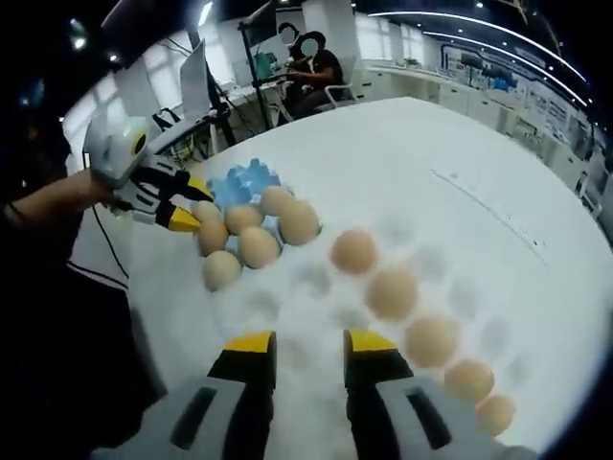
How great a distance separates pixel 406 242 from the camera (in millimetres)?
189

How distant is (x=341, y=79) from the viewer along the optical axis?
1.478 meters

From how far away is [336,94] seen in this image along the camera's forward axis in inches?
59.95

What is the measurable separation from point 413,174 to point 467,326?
26.7 cm

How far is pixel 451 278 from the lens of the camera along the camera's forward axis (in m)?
0.155

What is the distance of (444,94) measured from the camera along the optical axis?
1.583 m

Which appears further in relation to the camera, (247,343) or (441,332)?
(441,332)

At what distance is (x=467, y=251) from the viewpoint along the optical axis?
0.198 m

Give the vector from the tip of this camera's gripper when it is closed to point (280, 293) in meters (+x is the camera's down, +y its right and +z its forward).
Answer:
(-0.005, -0.038, 0.046)

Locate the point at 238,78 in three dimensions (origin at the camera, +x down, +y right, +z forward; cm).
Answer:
(-294.9, -134.1, 270.5)

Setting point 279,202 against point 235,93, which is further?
point 235,93

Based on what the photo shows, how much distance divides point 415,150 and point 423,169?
0.077 m

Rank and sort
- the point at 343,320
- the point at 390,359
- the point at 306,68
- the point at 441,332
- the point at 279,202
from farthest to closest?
the point at 306,68 > the point at 279,202 > the point at 343,320 > the point at 441,332 > the point at 390,359

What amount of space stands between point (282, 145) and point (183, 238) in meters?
0.314

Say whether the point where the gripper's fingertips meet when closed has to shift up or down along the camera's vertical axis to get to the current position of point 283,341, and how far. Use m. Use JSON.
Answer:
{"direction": "down", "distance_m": 0.029}

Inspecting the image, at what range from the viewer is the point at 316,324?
0.151 metres

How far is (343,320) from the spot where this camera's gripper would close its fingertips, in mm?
30

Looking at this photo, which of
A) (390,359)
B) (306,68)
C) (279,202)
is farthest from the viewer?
(306,68)

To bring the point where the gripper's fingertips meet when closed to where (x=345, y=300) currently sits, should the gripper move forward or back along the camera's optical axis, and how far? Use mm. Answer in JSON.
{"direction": "forward", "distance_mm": 34}

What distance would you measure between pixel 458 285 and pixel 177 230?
314mm

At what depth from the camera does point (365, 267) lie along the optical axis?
17.2 cm

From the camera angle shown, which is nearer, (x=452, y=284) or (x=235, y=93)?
(x=452, y=284)

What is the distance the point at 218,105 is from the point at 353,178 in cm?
55.9

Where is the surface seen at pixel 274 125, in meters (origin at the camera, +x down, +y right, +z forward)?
(-1.316, -0.422, 2.089)

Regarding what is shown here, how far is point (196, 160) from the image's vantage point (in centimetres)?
197.8

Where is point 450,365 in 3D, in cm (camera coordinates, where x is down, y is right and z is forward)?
(9.9, 10.7, 10.2)

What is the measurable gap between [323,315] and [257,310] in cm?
5.8
